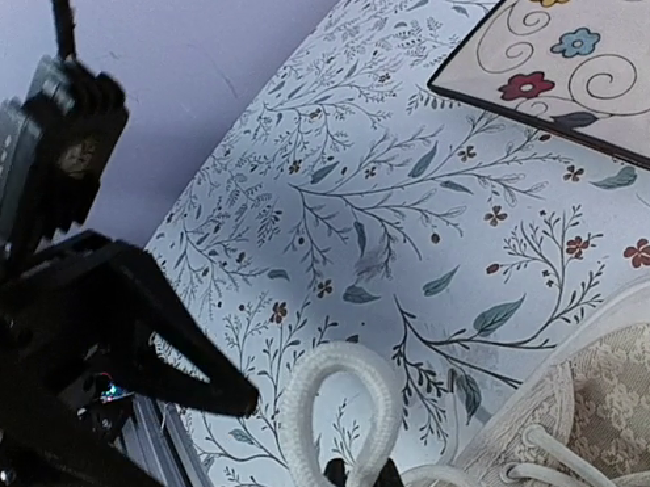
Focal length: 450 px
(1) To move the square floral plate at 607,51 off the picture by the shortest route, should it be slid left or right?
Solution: right
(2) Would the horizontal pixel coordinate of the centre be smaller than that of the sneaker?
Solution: yes
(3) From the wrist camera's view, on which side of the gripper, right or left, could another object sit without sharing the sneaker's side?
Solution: left
